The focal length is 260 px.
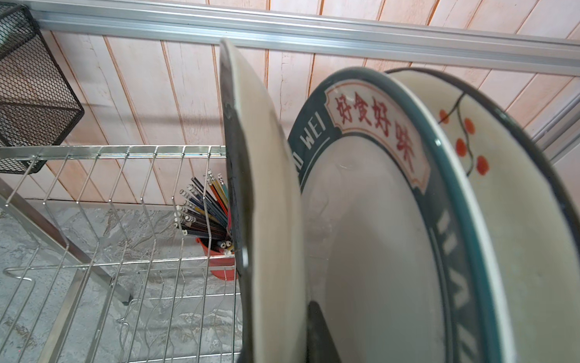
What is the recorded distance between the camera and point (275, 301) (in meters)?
0.07

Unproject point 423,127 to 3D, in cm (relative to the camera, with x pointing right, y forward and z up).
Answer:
(3.7, 7.3, 1.4)

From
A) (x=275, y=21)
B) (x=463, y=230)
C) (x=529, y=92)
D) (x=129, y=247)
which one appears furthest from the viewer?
(x=129, y=247)

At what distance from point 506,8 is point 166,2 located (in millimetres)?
413

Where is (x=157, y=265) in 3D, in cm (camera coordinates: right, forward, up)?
(-25.0, 49.4, -14.7)

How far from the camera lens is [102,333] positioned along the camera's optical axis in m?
0.42

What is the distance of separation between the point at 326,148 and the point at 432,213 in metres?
0.07

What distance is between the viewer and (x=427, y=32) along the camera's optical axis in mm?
316

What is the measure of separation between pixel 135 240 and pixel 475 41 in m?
0.63

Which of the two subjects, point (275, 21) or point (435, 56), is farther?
point (435, 56)

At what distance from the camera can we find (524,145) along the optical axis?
0.07m

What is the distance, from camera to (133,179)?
0.53 metres

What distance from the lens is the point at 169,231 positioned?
0.54 m

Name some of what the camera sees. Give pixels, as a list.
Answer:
- green-rimmed plate (375, 223)
- berry plate (515, 223)

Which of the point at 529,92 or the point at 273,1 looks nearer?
the point at 273,1

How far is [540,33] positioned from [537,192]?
1.396 ft

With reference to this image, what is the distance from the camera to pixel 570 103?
409mm

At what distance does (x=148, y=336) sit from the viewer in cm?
42.9
